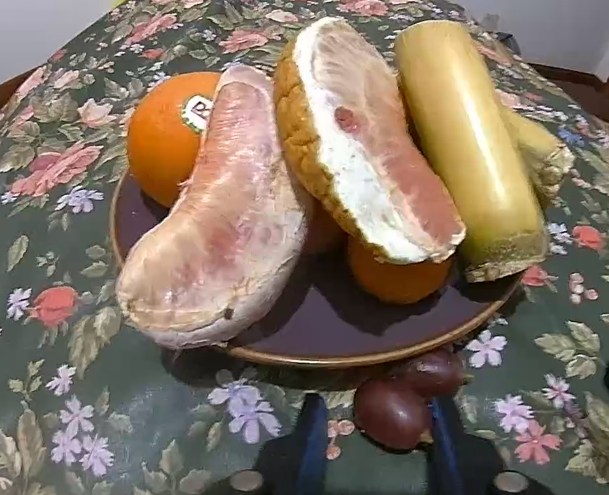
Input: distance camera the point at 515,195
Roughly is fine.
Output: It's 12 centimetres away.
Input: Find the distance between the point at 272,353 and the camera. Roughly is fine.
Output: Depth: 12 centimetres.
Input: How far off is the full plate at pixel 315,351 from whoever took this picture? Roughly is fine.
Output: Roughly 12 centimetres.
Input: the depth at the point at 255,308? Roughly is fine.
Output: Maybe 12 centimetres.
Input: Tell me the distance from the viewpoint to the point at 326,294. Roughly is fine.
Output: Roughly 15 centimetres from the viewpoint.
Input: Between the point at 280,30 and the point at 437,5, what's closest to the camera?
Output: The point at 280,30 is closest.
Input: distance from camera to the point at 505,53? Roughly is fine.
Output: Looks like 40 centimetres.
